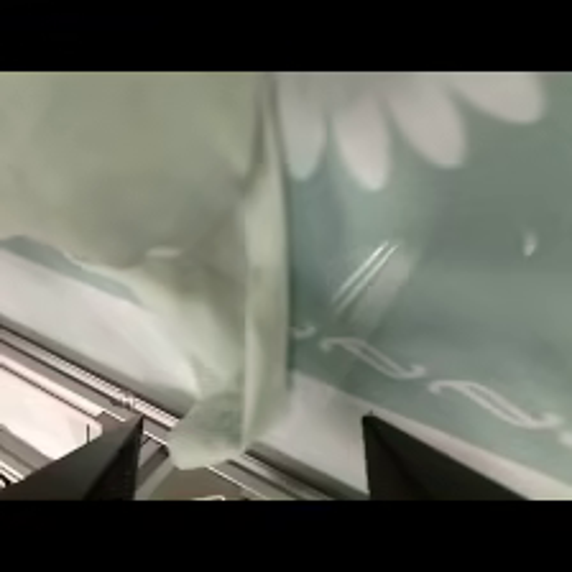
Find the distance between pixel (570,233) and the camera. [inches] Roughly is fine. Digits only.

6

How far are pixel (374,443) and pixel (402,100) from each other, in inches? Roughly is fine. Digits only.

4

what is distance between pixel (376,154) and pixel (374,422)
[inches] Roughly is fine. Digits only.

3

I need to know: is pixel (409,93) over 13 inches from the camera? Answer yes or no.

No

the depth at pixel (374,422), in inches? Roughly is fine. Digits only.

7

